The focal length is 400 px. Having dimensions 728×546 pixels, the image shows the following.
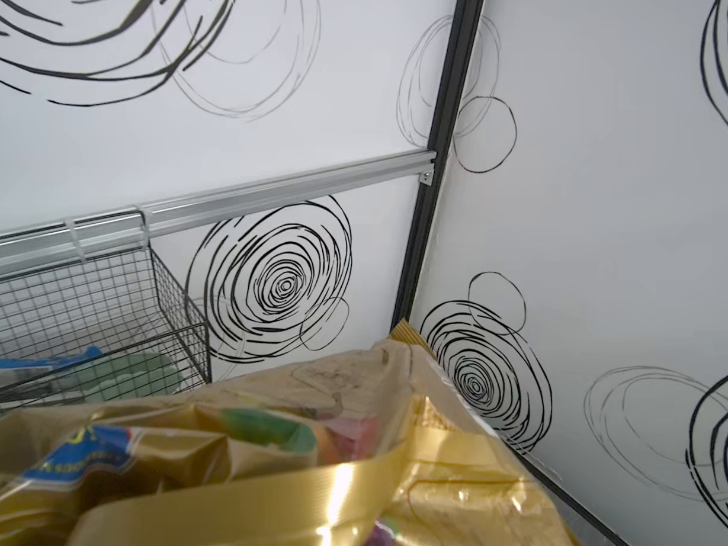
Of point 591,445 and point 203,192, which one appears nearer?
point 203,192

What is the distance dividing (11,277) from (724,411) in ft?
2.81

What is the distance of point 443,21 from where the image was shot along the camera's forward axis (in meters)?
0.65

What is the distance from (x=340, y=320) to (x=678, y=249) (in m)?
0.54

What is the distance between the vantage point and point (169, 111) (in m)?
0.43

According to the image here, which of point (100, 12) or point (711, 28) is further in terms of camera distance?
point (711, 28)

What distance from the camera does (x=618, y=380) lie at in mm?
638

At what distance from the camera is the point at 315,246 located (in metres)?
0.69

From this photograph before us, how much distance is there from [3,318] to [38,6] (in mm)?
279

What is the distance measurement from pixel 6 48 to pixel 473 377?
84.3 cm

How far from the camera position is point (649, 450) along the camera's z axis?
627 mm

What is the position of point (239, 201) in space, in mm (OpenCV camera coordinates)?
(-165, -86, 512)

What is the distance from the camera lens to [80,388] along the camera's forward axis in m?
0.32

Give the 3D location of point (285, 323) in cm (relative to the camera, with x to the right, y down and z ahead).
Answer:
(-14.9, 9.0, 71.9)

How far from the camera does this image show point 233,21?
44.2cm

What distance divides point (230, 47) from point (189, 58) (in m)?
0.05

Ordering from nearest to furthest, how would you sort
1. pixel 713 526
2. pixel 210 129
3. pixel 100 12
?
1. pixel 100 12
2. pixel 210 129
3. pixel 713 526

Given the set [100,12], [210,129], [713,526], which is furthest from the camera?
[713,526]

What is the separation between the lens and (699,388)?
564 mm

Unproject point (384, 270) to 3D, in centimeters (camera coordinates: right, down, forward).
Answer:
(3.7, -0.2, 84.2)

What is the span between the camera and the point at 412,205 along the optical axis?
2.643 feet

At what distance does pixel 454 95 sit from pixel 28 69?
1.948ft

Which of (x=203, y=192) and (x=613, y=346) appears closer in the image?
(x=203, y=192)
